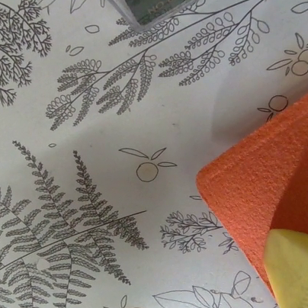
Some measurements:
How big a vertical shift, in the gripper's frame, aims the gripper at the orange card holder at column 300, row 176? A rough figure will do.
Up by 0.02 metres.

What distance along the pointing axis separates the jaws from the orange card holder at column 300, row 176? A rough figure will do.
Approximately 0.01 metres.

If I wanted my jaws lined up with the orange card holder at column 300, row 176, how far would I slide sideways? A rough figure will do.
Right by 0.05 metres.

